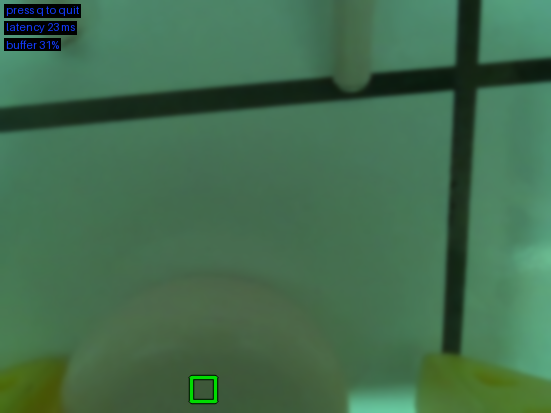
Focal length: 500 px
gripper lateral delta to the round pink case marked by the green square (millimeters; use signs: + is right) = -6
